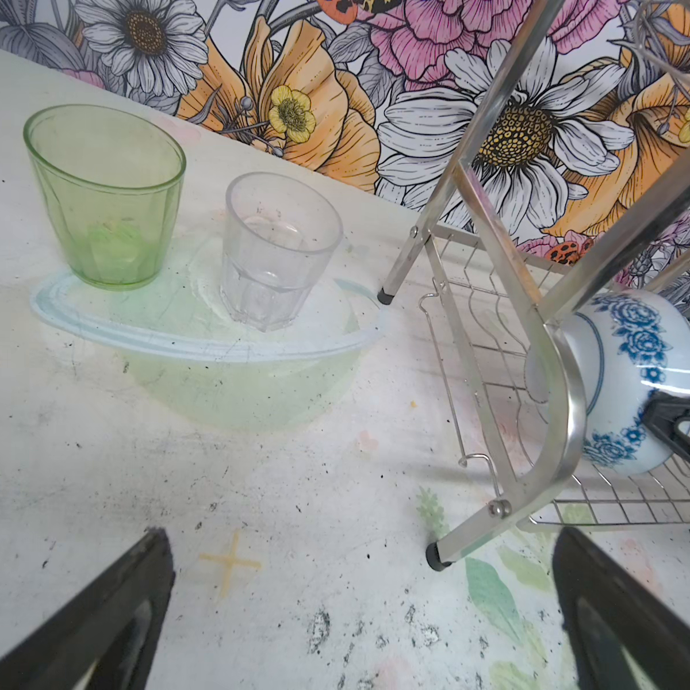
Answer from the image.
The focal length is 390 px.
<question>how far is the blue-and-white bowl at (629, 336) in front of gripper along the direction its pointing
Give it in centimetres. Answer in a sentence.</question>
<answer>Ignoring sideways offset, the blue-and-white bowl at (629, 336) is ahead of the fingertips along the approach axis by 13.7 centimetres.</answer>
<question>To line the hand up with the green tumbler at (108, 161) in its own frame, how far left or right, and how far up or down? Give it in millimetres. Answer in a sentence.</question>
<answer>Aligning the claw with the green tumbler at (108, 161) in the gripper's frame takes 176 millimetres left and 66 millimetres up.</answer>
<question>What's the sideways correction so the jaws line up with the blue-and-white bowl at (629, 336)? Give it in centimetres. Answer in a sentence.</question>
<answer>To line the gripper up with the blue-and-white bowl at (629, 336), it needs to move 15.7 centimetres right.</answer>
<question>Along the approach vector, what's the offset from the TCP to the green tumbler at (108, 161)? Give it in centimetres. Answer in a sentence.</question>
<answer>Ignoring sideways offset, the green tumbler at (108, 161) is ahead of the fingertips along the approach axis by 23.4 centimetres.</answer>
